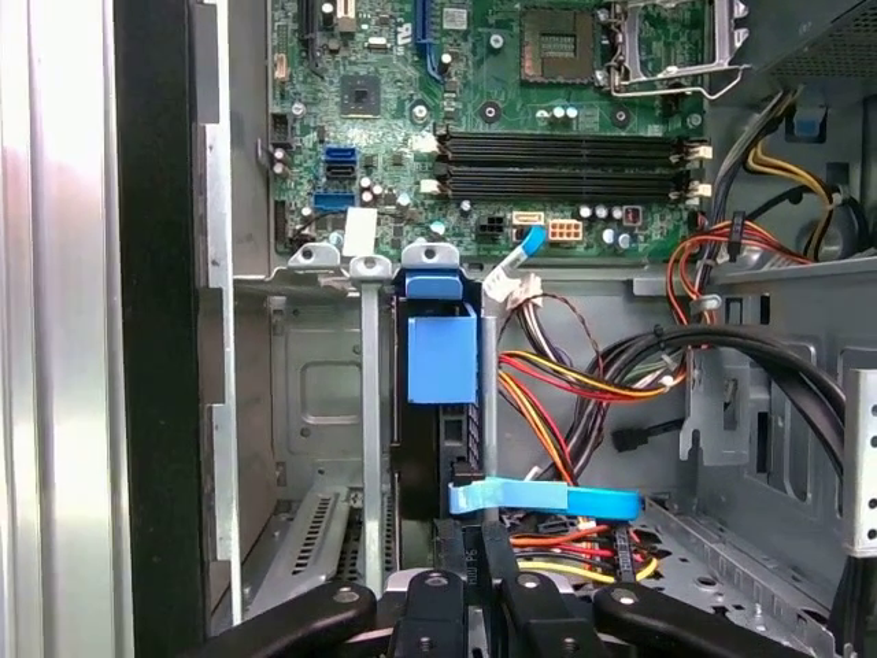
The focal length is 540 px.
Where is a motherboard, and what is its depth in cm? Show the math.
Pixel: (461, 122)
Edge pixels: (270, 130), (702, 130)
Size in pixels = 702 − 270 = 432 px
Physical size ≈ 24.4 cm
Depth = focal length × physical size ÷ size in pixels = 540 × 24.4 ÷ 432 = 30.5 cm
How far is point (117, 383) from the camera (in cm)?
31.1
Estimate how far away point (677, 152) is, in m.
0.303
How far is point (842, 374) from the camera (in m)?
0.217
